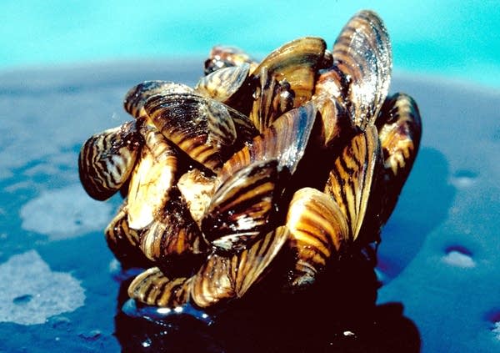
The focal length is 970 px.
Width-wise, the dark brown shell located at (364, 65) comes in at 1.2 centimeters.
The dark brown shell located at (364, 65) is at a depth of 19.8 centimeters.
